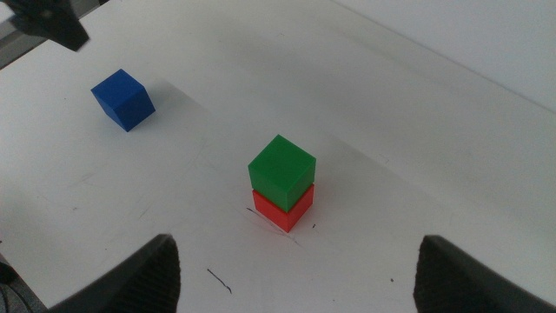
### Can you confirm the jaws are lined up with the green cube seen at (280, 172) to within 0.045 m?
No.

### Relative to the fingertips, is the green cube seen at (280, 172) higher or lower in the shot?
In the shot, the green cube seen at (280, 172) appears higher than the fingertips.

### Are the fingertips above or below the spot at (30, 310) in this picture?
The fingertips appear above the spot at (30, 310) in the picture.

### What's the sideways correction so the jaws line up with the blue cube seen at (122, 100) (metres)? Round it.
Should be 0.21 m left.

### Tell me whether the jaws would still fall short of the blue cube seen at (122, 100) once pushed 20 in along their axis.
No.

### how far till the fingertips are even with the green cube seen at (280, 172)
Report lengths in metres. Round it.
Roughly 0.25 m ahead of the tips.

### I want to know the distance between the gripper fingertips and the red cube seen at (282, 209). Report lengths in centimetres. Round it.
31 cm from the fingertips.

